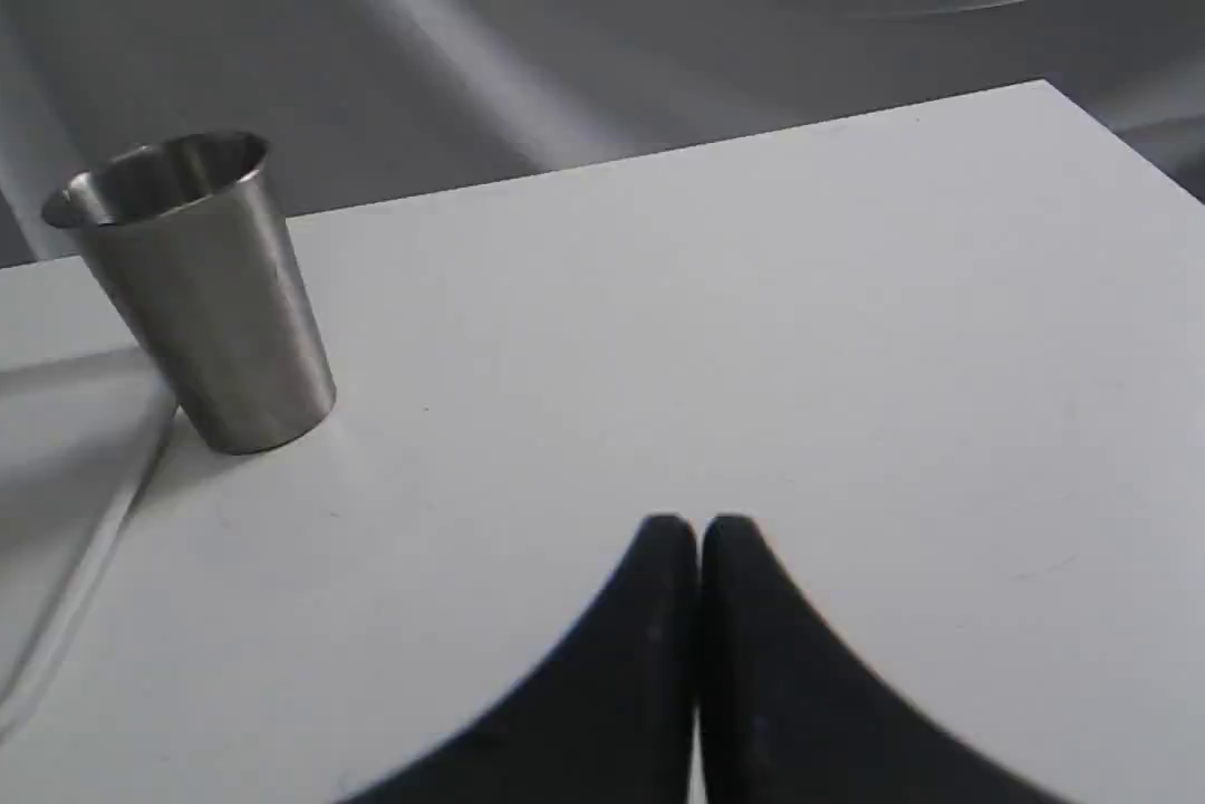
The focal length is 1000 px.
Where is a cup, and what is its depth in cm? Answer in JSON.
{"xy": [169, 216], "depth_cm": 38.8}
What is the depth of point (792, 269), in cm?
54.1
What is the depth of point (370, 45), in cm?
112.0
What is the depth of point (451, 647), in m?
0.346
